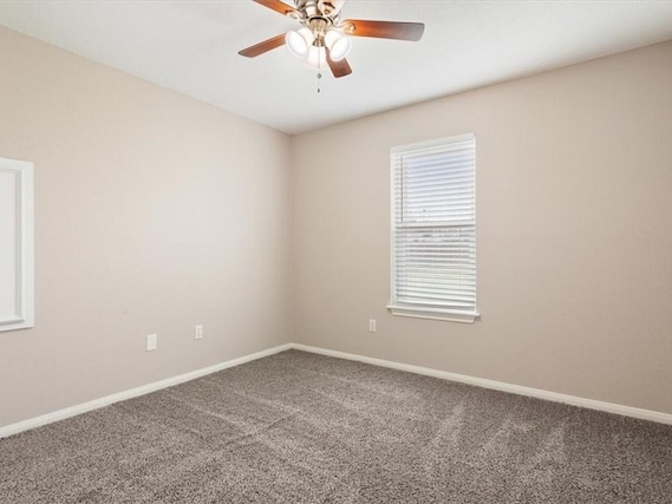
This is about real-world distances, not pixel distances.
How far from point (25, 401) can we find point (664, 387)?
423 cm

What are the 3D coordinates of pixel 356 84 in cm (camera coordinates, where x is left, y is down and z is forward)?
(-17, -141, 320)

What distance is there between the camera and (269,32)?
2470 millimetres

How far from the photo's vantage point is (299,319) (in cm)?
456

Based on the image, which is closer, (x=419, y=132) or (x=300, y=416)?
(x=300, y=416)

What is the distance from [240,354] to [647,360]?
137 inches

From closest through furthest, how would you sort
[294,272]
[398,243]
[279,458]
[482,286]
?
[279,458] → [482,286] → [398,243] → [294,272]

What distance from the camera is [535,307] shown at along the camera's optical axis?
297cm

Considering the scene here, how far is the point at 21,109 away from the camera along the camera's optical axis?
2.57m

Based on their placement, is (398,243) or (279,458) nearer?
(279,458)

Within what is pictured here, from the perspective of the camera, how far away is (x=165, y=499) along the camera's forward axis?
1.82m

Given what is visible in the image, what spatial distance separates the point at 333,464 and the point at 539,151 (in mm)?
2670

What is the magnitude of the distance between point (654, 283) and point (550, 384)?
3.37ft

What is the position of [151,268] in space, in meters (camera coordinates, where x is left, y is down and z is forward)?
(1.55, 0.14, 3.28)

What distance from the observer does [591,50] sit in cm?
258

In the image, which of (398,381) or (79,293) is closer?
(79,293)

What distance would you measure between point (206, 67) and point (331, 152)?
1641 millimetres

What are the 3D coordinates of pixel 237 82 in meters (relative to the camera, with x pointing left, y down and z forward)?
(0.81, -1.41, 3.20)

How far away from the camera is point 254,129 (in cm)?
418

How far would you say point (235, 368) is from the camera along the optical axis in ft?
12.5

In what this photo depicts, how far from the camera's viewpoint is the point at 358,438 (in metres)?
2.38

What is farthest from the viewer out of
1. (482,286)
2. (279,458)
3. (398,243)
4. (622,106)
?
(398,243)

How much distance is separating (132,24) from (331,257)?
266 centimetres
